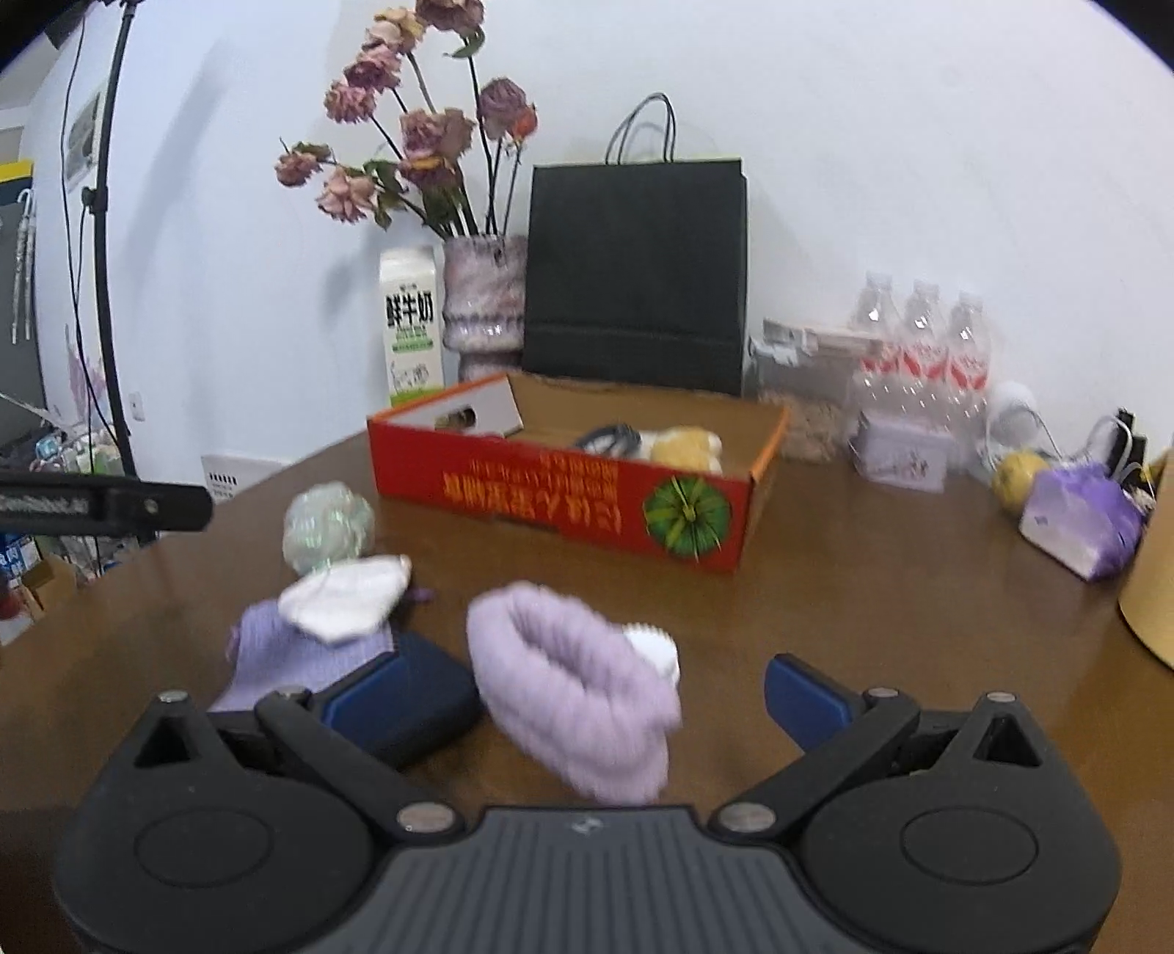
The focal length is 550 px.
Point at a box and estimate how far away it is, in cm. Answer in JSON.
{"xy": [511, 465], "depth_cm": 39.0}
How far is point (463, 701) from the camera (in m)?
0.217
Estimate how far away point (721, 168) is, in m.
0.458
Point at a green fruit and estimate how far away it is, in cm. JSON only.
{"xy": [687, 514], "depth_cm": 34.6}
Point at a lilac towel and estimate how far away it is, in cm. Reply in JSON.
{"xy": [564, 684], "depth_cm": 18.9}
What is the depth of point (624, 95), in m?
0.543
